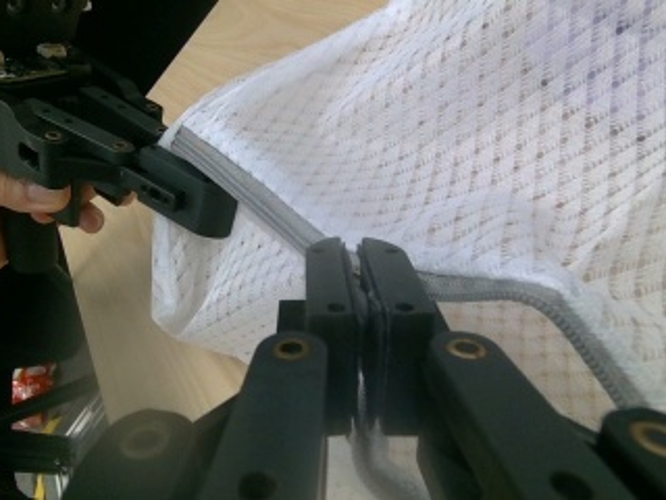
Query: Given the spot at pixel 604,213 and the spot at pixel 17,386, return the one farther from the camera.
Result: The spot at pixel 17,386.
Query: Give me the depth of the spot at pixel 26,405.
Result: ~127.7 cm.
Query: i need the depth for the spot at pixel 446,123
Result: ~17.9 cm.
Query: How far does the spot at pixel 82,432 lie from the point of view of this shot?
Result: ~139.4 cm.
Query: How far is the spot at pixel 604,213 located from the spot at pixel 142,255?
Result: ~27.5 cm.
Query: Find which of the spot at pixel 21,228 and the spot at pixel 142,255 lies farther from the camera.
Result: The spot at pixel 142,255.
